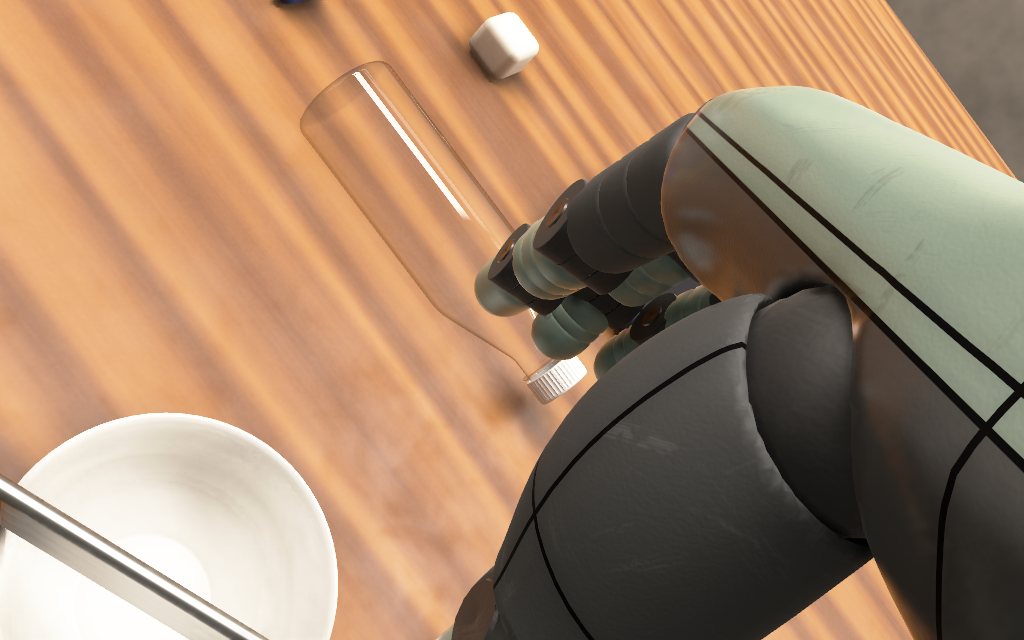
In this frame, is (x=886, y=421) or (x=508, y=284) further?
(x=508, y=284)

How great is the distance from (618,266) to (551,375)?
0.311 metres

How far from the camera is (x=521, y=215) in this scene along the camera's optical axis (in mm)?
609

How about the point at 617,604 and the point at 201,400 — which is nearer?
the point at 617,604

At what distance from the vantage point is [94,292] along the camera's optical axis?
39.7cm

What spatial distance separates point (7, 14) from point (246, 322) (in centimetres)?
19.7

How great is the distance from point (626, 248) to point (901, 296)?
9.8 cm

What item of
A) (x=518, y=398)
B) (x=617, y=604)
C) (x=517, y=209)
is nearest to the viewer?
(x=617, y=604)

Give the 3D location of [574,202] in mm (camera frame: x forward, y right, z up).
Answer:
(190, 14, 26)

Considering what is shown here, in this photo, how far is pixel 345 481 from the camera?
433mm

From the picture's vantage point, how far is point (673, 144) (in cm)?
15.8

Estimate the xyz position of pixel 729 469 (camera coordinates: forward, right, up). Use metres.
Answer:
(0.090, 0.023, -0.016)

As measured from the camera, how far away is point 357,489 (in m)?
0.435

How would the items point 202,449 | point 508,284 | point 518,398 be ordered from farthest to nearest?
point 518,398 → point 202,449 → point 508,284

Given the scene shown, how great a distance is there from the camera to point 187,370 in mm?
408

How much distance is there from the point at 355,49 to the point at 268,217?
16.7cm

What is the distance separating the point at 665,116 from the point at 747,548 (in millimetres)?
751

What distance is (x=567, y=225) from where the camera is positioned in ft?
0.628

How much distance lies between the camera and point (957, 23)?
1.926 meters

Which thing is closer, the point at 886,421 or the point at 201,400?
the point at 886,421

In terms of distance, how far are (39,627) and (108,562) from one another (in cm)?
6.7

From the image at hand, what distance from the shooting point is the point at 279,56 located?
534 millimetres

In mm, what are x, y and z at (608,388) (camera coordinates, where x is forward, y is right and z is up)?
(103, 12, -8)
